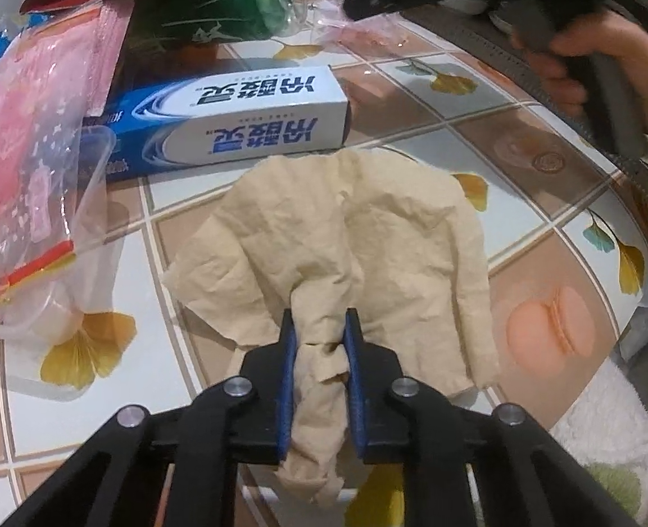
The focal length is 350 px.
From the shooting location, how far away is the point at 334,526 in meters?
0.093

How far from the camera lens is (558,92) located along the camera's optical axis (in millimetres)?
153

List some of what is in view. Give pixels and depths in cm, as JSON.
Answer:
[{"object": "green bottle", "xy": [236, 1], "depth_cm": 16.6}, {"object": "blue toothpaste box", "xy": [225, 120], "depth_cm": 15.8}, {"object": "crumpled beige tissue", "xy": [343, 243], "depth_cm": 11.5}, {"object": "patterned tablecloth", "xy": [528, 198], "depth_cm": 17.9}]

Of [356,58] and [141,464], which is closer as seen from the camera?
[141,464]

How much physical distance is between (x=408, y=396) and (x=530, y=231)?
0.139 metres

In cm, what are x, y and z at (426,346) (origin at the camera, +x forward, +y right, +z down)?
(11.5, 3.6, 2.9)

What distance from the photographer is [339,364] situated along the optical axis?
0.097 metres

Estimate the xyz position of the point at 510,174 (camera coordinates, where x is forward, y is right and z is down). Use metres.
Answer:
(0.189, 0.117, -0.054)

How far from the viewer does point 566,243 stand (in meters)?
0.163

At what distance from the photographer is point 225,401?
0.236 ft

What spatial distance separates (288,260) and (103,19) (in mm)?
174

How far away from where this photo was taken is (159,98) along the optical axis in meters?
0.162

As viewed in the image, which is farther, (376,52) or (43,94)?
(376,52)

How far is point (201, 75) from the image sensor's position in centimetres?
23.6

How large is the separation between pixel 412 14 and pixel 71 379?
1052 millimetres

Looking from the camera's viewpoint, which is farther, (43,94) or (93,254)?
(93,254)

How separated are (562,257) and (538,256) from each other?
1.8 cm

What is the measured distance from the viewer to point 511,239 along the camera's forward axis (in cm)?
16.2
